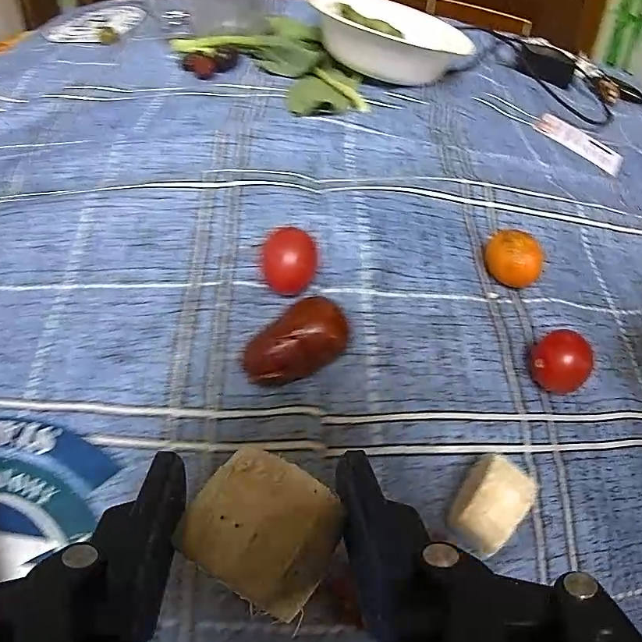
Of the tomato seen at (x=289, y=253) and the white bowl, which one is farther from the camera? Reply in plain English.
Answer: Farther: the white bowl
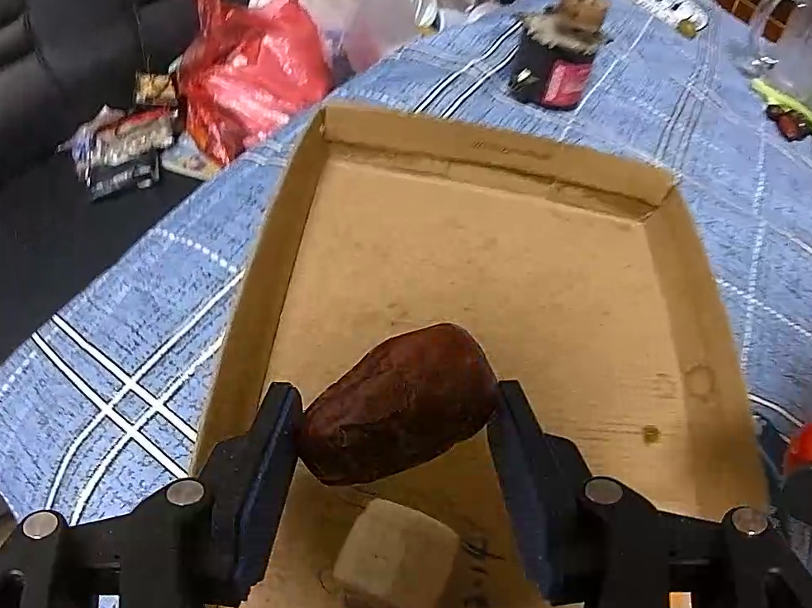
Of the cardboard box and the dark brown fruit seen at (x=420, y=394), which one is farther from the camera? Reply in plain English.
Answer: Farther: the cardboard box
